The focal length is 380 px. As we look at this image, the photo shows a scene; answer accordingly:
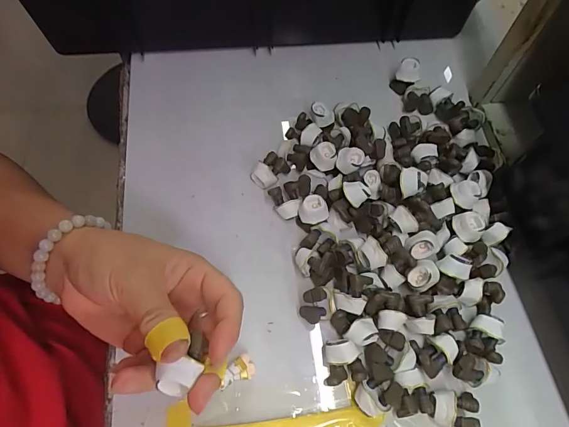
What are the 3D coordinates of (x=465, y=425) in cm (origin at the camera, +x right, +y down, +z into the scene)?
(11.2, 13.2, 23.4)

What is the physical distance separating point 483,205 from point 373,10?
215mm

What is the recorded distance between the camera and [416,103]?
0.35 m

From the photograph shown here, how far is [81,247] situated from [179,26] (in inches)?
10.44

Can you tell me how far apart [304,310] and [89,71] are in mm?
1301

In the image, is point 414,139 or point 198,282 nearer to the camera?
point 198,282

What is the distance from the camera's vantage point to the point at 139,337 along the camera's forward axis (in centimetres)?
22.6

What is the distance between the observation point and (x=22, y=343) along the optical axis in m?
0.29

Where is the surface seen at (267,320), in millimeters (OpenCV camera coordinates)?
(-12, 78, 274)

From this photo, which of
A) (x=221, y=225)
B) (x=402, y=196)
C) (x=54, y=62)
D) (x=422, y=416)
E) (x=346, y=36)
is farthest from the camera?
(x=54, y=62)

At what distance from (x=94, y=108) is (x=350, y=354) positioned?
4.502 ft

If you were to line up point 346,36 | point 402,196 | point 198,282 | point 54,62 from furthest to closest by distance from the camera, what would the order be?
1. point 54,62
2. point 346,36
3. point 402,196
4. point 198,282

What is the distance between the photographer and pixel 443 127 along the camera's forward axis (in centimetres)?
32.3

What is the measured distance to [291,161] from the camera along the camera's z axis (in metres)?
0.33

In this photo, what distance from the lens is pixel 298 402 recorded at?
0.835ft

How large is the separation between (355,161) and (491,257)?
0.410ft

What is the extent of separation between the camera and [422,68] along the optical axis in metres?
0.44

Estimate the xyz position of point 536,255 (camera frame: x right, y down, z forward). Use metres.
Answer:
(0.191, 0.032, 0.286)

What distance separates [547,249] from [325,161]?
0.593 ft

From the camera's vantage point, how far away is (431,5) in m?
0.38

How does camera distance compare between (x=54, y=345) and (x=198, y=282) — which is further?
(x=54, y=345)

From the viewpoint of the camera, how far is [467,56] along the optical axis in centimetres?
43.4

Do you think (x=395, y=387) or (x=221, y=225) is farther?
(x=221, y=225)
